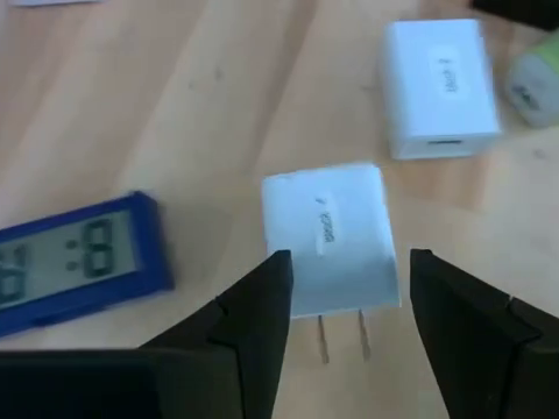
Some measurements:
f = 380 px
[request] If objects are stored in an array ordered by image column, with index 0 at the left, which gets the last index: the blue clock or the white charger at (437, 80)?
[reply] The white charger
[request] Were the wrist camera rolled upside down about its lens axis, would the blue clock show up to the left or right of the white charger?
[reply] Right
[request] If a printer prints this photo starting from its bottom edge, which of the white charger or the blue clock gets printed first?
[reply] The blue clock
